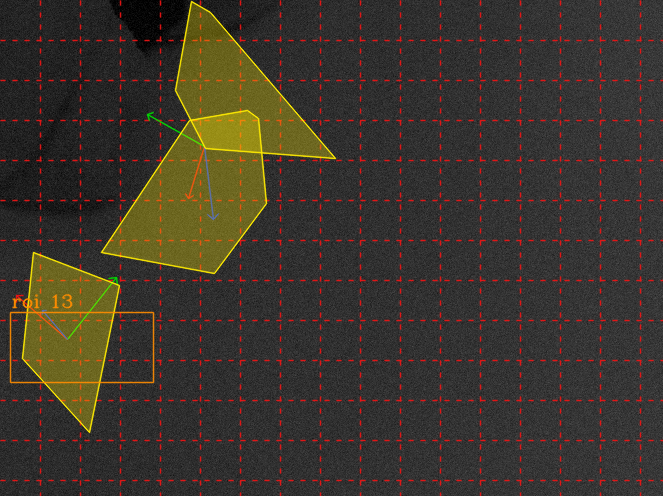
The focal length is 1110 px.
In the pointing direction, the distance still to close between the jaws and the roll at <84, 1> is 28 cm.
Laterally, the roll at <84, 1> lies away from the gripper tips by 8 cm to the left.
